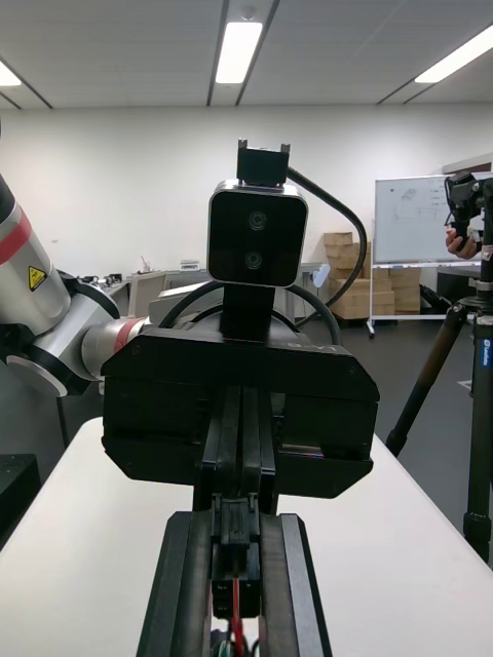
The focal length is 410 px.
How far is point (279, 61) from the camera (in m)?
3.846
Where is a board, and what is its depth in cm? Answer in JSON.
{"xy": [406, 220], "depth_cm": 453.2}
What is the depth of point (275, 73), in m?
4.099
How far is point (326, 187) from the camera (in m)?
5.120
